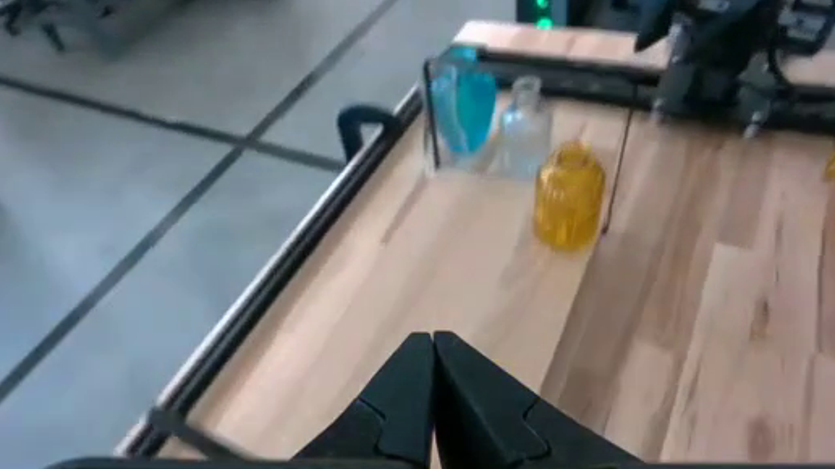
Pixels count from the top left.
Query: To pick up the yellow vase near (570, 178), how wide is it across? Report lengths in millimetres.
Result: 61 mm
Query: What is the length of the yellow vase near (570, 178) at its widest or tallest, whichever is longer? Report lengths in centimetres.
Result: 10.0 cm
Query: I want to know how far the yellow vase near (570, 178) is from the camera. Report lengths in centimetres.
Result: 45.5 cm
